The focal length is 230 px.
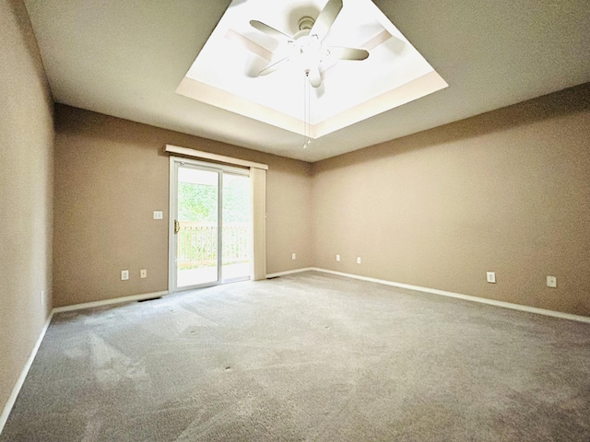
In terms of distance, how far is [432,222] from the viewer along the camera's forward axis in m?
3.46

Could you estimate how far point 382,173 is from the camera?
4062 millimetres

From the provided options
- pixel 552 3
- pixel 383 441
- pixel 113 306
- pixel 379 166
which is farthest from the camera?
pixel 379 166

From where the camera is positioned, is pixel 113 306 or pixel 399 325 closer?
pixel 399 325

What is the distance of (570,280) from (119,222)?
17.2 feet

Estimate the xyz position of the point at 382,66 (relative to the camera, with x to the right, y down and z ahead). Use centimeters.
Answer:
(103, -183, 278)

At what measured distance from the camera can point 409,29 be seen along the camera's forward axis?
174 cm

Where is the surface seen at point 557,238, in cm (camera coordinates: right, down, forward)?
(282, 18, 252)

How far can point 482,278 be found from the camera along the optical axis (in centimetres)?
300

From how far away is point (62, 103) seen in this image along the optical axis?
8.95 ft

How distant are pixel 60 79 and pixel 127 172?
112cm

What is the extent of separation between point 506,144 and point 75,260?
5327mm

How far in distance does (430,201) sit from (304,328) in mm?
2641

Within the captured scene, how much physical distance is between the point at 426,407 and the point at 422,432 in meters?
0.19

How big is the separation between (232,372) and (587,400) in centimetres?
205

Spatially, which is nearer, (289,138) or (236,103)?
(236,103)

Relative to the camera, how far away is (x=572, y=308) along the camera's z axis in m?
2.43

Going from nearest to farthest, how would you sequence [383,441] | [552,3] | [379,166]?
[383,441] → [552,3] → [379,166]

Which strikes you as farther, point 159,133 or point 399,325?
point 159,133

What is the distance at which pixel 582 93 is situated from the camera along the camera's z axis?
7.82 feet

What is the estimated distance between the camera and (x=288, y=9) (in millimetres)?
2250

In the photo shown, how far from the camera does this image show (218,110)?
9.57 feet

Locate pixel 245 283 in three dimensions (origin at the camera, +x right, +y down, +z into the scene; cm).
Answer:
(-85, 108, 405)
